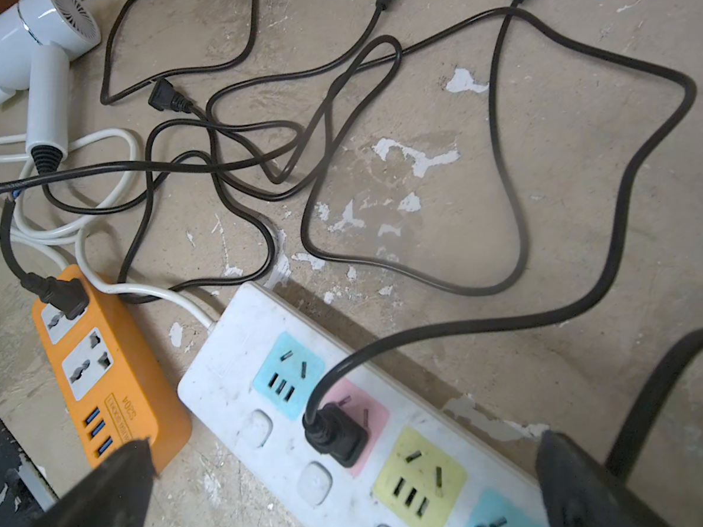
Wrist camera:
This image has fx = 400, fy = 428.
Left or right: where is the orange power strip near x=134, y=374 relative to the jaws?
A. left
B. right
A. left
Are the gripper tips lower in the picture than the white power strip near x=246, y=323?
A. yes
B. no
A. yes
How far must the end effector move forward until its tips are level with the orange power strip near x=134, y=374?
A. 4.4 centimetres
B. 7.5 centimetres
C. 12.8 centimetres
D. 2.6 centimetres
C. 12.8 centimetres
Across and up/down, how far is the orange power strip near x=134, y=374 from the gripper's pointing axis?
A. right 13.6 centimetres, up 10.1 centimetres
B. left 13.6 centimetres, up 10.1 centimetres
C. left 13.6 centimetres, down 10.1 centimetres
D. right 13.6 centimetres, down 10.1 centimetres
C. left 13.6 centimetres, down 10.1 centimetres
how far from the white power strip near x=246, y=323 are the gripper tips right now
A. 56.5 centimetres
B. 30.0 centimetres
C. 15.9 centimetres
C. 15.9 centimetres
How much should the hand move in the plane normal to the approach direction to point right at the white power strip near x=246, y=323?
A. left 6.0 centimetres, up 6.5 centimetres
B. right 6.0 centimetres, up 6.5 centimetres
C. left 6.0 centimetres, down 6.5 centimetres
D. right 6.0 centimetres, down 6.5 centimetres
C. left 6.0 centimetres, down 6.5 centimetres
